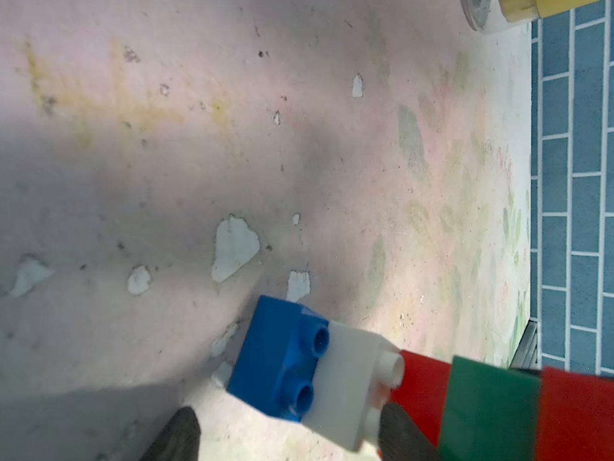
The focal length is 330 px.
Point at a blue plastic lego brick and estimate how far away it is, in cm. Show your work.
Position in the image: (285, 340)
Edge pixels: (243, 345), (314, 371)
Size in the image = √((314 − 243)² + (371 − 345)²) = 76 px
Real size ≈ 2.4 cm
Distance from the camera = focal length × real size ÷ size in the image = 330 × 2.4 ÷ 76 = 10.4 cm
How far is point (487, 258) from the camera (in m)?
0.35
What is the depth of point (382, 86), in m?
0.17
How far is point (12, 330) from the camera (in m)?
0.07
